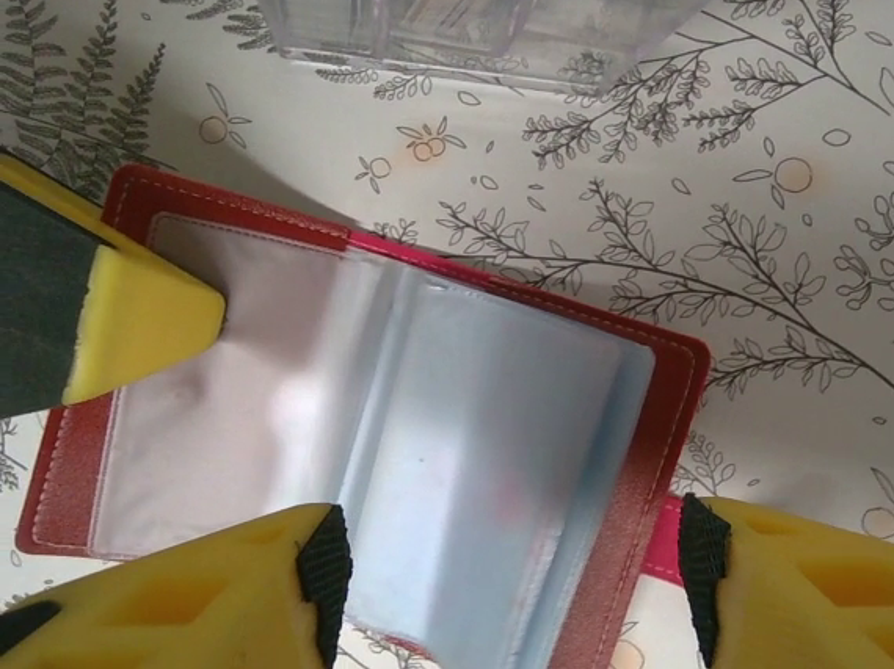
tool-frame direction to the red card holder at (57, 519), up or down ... Down.
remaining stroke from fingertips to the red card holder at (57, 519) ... 5.4 cm.
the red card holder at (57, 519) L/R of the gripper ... Left.
